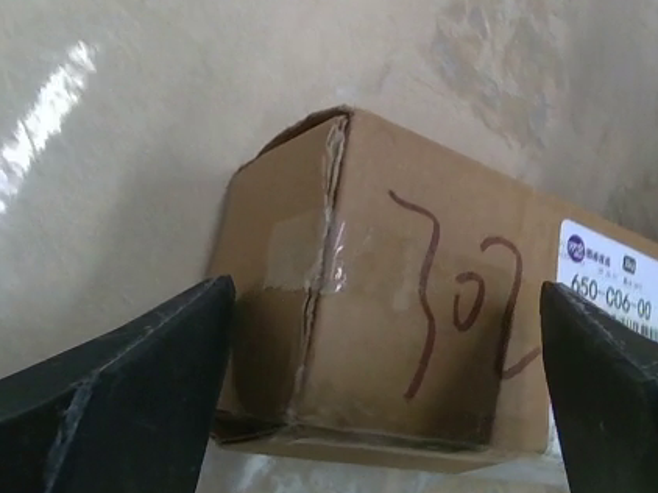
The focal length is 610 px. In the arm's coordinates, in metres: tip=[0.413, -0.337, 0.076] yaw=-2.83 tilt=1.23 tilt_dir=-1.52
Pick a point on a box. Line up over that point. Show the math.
Box: at (389, 262)
Going straight down, the gripper lands at: (385, 294)
Gap right in the picture ≈ -0.007 m
Gap up in the picture ≈ 0.004 m
Picture right, in the arm's axes = (cos(yaw), sin(yaw)) = (cos(-2.83), sin(-2.83)) = (-0.952, -0.307)
Picture up, in the arm's axes = (-sin(yaw), cos(yaw)) = (0.307, -0.952)
Move = gap right × picture right + gap up × picture up = -0.007 × (-0.952, -0.307) + 0.004 × (0.307, -0.952) = (0.008, -0.002) m
New position = tip + move = (0.413, -0.337) + (0.008, -0.002) = (0.421, -0.339) m
Length of the move = √(0.008² + (-0.002)²) = 0.008 m
Lined up before the move (within 0.02 m)? 0.008 < 0.02, so yes
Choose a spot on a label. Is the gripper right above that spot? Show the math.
Label: at (646, 294)
Going straight down, the gripper lands at: (385, 294)
Gap right in the picture ≈ 0.093 m
Gap up in the picture ≈ 0.006 m
Picture right, in the arm's axes = (cos(yaw), sin(yaw)) = (cos(-2.83), sin(-2.83)) = (-0.952, -0.307)
Picture up, in the arm's axes = (-sin(yaw), cos(yaw)) = (0.307, -0.952)
Move = gap right × picture right + gap up × picture up = 0.093 × (-0.952, -0.307) + 0.006 × (0.307, -0.952) = (-0.087, -0.034) m
New position = tip + move = (0.413, -0.337) + (-0.087, -0.034) = (0.326, -0.371) m
Length of the move = √((-0.087)² + (-0.034)²) = 0.093 m
Lined up (within 0.02 m)? 0.093 ≥ 0.02, so no
